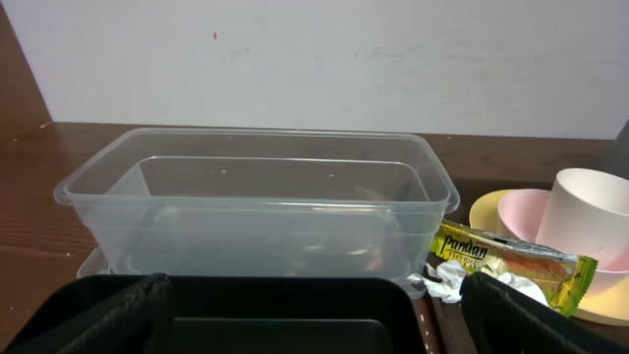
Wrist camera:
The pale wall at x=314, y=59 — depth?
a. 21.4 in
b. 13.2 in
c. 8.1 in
a
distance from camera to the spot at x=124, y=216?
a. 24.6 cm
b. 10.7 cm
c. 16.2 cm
a
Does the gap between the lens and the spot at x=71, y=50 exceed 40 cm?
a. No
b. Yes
b
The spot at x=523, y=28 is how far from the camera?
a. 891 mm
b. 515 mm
b
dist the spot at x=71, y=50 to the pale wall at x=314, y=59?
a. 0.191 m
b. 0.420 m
b
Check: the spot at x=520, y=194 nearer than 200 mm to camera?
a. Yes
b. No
b
